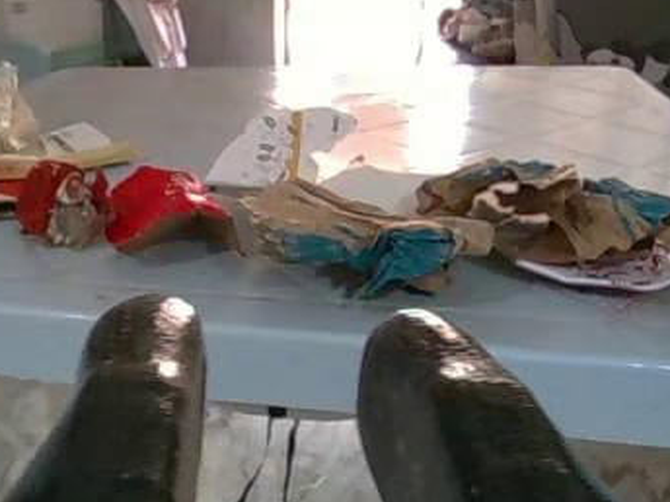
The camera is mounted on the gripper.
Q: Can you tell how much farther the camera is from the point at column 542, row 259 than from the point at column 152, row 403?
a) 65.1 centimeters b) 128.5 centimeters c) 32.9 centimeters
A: c) 32.9 centimeters
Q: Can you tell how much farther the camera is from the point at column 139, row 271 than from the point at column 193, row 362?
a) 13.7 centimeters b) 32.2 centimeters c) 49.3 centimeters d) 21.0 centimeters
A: b) 32.2 centimeters
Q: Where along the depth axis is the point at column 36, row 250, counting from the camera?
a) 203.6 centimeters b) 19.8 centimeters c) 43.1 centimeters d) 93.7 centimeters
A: c) 43.1 centimeters
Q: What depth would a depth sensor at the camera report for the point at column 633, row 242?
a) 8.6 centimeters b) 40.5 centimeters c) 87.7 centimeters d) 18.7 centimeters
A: b) 40.5 centimeters
